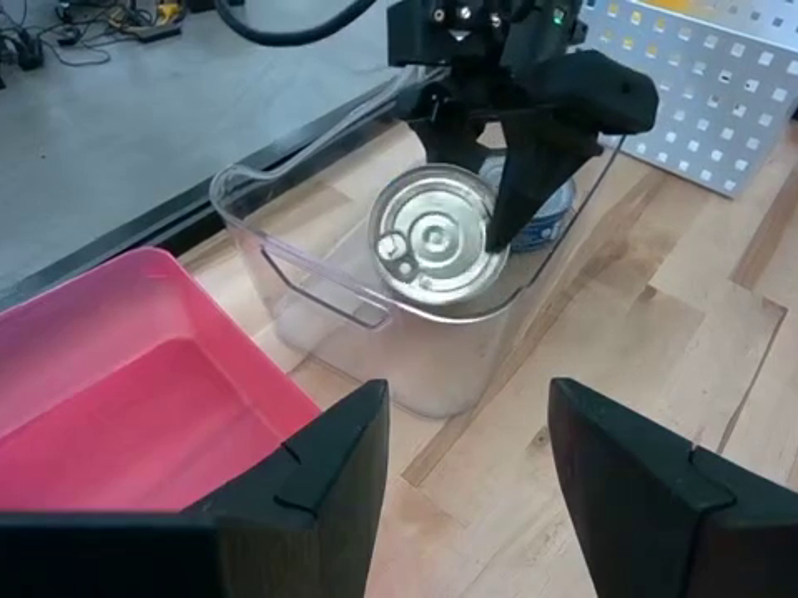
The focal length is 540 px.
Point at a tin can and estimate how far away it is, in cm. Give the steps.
Location: (431, 213)
Edge pixels: (419, 166), (451, 302)
Size in the image = √((451 − 419)² + (302 − 166)²) = 140 px
Real size ≈ 8.4 cm
Distance = focal length × real size / size in the image = 540 × 8.4 / 140 = 32.4 cm
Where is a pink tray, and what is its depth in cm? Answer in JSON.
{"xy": [103, 401], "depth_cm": 30.8}
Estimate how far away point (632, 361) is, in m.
0.341
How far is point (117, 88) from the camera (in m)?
2.195
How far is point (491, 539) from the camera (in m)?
0.266
